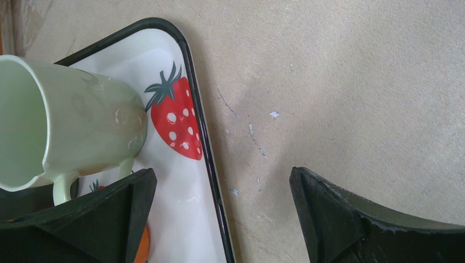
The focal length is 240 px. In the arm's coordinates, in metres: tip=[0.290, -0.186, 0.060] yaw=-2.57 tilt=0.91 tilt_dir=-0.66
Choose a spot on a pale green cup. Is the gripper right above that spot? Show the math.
Pale green cup: at (73, 117)
Spot straight below the gripper: (247, 165)
Error right in the picture ≈ -0.088 m
Error up in the picture ≈ 0.035 m
Picture right, in the arm's axes = (cos(yaw), sin(yaw)) = (cos(-2.57), sin(-2.57)) = (-0.841, -0.541)
Picture up, in the arm's axes = (-sin(yaw), cos(yaw)) = (0.541, -0.841)
Move = error right × picture right + error up × picture up = -0.088 × (-0.841, -0.541) + 0.035 × (0.541, -0.841) = (0.093, 0.018) m
New position = tip + move = (0.290, -0.186) + (0.093, 0.018) = (0.383, -0.168) m
Distance to move = √(0.093² + 0.018²) = 0.095 m
Lined up (within 0.02 m)? 0.095 ≥ 0.02, so no
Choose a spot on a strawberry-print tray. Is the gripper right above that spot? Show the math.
Strawberry-print tray: at (141, 57)
Spot straight below the gripper: (247, 165)
Error right in the picture ≈ -0.100 m
Error up in the picture ≈ 0.096 m
Picture right, in the arm's axes = (cos(yaw), sin(yaw)) = (cos(-2.57), sin(-2.57)) = (-0.841, -0.541)
Picture up, in the arm's axes = (-sin(yaw), cos(yaw)) = (0.541, -0.841)
Move = error right × picture right + error up × picture up = -0.100 × (-0.841, -0.541) + 0.096 × (0.541, -0.841) = (0.136, -0.027) m
New position = tip + move = (0.290, -0.186) + (0.136, -0.027) = (0.426, -0.213) m
Distance to move = √(0.136² + (-0.027)²) = 0.139 m
Lined up (within 0.02 m)? 0.139 ≥ 0.02, so no
